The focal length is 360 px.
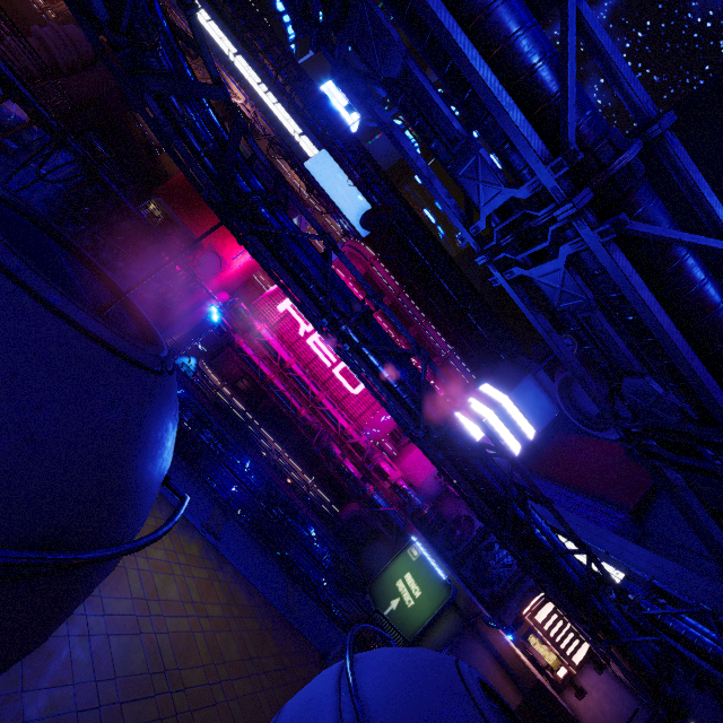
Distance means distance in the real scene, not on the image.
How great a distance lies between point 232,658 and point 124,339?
10.3 meters

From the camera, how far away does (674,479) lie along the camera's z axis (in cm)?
2917

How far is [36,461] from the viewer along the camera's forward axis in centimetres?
350

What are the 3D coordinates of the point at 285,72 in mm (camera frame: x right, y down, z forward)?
(-10395, -39348, 49281)

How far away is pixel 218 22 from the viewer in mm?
47594

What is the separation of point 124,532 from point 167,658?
5.94 meters

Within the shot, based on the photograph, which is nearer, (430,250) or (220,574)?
(220,574)

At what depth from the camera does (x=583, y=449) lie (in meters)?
38.8

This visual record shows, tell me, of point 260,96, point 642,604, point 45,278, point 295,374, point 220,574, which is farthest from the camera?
point 260,96

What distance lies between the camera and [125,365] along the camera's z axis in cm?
457

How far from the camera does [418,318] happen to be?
148ft

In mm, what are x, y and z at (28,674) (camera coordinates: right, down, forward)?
(-5504, 5186, 5980)

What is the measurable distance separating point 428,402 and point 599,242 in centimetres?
849

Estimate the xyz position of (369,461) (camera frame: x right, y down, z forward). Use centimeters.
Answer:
(89, 1045, 3778)

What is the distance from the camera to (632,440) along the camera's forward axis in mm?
7551

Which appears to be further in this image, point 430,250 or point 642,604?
point 430,250

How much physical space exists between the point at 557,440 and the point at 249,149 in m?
55.1

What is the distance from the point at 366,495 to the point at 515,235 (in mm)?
28980

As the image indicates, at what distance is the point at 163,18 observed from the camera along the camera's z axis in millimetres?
9375

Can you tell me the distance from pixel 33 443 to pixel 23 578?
1.39m

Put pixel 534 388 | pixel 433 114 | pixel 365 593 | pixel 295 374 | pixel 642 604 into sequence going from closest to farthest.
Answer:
pixel 433 114
pixel 642 604
pixel 365 593
pixel 295 374
pixel 534 388

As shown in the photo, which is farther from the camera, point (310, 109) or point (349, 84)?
point (310, 109)

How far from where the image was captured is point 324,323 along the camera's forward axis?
39.4 feet
